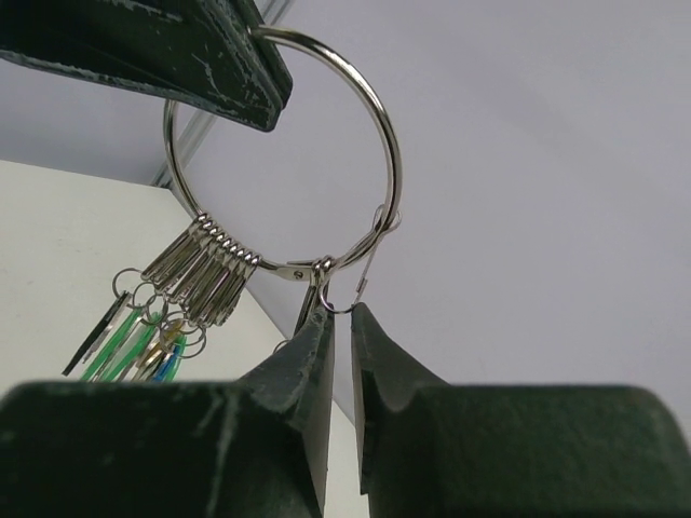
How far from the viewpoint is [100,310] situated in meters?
0.520

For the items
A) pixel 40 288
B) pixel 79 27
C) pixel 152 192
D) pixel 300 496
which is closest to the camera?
pixel 300 496

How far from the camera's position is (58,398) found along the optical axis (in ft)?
0.109

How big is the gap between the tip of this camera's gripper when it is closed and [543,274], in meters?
0.525

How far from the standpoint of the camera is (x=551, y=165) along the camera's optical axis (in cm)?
58.7

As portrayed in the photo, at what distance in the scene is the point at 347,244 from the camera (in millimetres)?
729

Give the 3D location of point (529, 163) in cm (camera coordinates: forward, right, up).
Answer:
(60.0, 26.2, 14.2)

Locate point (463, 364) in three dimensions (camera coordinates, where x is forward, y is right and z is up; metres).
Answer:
(0.642, 0.178, -0.156)

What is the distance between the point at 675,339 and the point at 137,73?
64.5cm

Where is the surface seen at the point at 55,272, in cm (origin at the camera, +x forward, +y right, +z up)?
(51.7, -36.2, -1.3)

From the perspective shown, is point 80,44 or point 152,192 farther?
point 152,192

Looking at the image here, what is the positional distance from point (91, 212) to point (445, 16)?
63.2 cm

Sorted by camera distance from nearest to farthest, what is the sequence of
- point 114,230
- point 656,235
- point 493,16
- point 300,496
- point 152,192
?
point 300,496 → point 656,235 → point 493,16 → point 114,230 → point 152,192

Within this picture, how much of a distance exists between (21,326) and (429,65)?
64.7cm

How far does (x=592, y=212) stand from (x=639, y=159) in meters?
0.085

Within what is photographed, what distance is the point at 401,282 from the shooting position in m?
0.687

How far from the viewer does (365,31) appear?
2.338 feet

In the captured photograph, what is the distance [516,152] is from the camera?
607 millimetres

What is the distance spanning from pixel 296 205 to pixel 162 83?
0.656 m

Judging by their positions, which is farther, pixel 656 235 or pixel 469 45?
pixel 469 45

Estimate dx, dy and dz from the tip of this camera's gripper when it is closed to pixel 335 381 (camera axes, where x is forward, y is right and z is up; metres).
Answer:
(0.583, -0.019, -0.191)

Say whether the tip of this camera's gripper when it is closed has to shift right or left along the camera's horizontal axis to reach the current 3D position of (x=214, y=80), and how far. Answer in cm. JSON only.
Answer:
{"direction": "left", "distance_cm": 3.8}

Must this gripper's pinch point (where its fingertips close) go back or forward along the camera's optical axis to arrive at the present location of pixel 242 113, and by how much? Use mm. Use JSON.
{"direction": "back", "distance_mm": 19}

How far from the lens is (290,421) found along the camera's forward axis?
4.5cm

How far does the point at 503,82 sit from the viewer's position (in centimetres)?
61.5

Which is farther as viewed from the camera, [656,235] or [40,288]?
[656,235]

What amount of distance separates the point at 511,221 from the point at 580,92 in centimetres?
19.6
